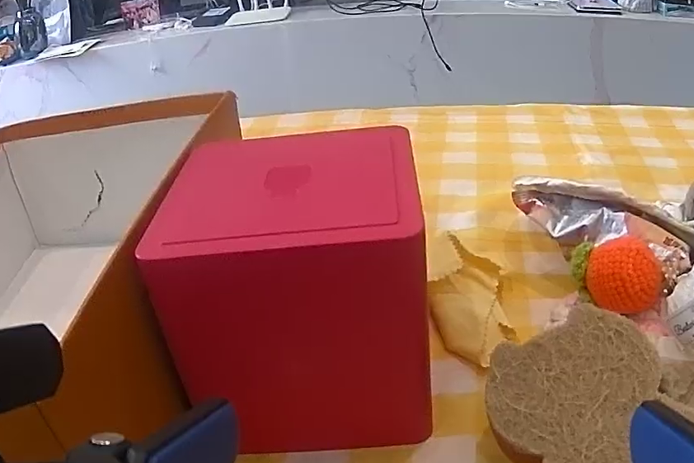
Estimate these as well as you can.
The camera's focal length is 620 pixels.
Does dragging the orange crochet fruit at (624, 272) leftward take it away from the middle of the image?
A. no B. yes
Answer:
A.
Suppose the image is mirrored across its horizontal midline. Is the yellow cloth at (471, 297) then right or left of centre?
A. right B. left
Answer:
A.
